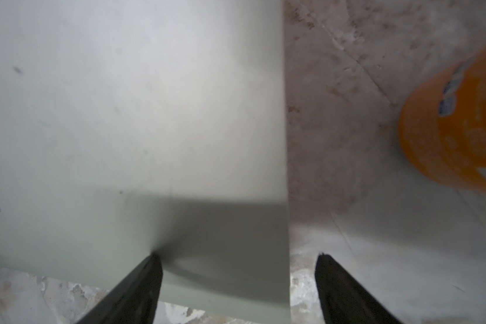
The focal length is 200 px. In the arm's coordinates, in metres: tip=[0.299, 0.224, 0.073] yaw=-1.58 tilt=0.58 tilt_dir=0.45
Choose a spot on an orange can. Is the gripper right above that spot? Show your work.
Orange can: at (461, 130)
Going straight down, the gripper lands at: (262, 227)
Error right in the image: about 0.089 m
Error up in the image: about 0.059 m
Image right, in the arm's axes = (cos(yaw), sin(yaw)) = (cos(-1.58), sin(-1.58)) = (-0.009, -1.000)
Image up, in the arm's axes = (-sin(yaw), cos(yaw)) = (1.000, -0.009)
Move = error right * image right + error up * image up = 0.089 * (-0.009, -1.000) + 0.059 * (1.000, -0.009) = (0.058, -0.090) m
Target = tip + move = (0.299, 0.224) + (0.058, -0.090) = (0.357, 0.134) m
Length of the move = sqrt(0.058^2 + (-0.090)^2) = 0.107 m
Lined up (within 0.02 m)? 0.107 >= 0.02, so no
